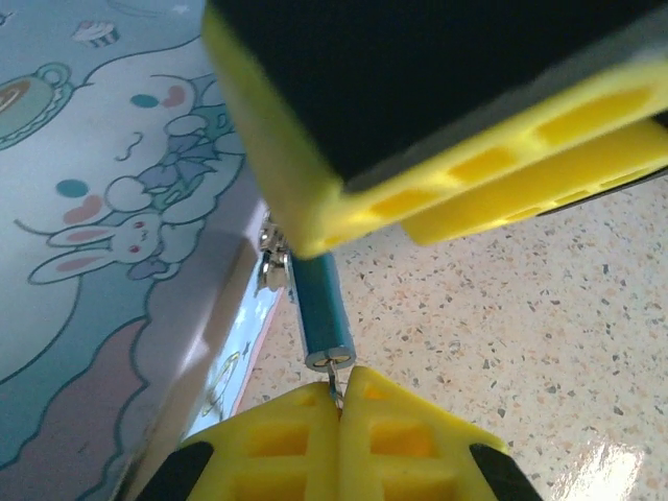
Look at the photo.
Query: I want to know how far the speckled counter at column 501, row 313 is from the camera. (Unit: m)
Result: approx. 0.17 m
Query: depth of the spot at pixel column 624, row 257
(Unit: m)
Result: approx. 0.19 m
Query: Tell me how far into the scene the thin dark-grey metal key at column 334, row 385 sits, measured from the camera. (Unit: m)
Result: approx. 0.08 m
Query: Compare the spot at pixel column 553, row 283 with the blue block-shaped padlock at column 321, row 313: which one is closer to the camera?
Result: the blue block-shaped padlock at column 321, row 313
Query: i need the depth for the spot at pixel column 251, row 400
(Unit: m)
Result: approx. 0.15 m
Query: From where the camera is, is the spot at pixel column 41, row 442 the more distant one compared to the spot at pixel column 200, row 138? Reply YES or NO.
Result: NO
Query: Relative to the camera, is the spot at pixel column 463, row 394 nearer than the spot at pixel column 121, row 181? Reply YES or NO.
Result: NO
